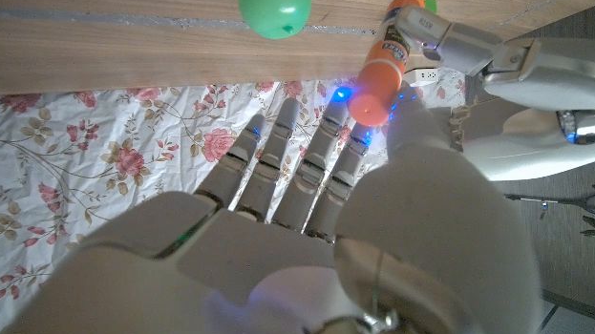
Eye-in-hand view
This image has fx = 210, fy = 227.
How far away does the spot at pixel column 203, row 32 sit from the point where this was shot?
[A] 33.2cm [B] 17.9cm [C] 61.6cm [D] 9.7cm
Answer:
A
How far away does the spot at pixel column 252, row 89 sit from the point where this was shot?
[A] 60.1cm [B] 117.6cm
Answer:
A
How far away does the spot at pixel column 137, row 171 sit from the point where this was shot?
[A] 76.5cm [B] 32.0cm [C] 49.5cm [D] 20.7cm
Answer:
C
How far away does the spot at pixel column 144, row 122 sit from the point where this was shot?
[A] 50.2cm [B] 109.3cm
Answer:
A
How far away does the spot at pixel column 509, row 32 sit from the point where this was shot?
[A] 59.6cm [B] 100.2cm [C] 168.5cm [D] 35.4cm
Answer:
A
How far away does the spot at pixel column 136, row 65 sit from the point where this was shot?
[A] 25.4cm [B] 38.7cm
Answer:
B
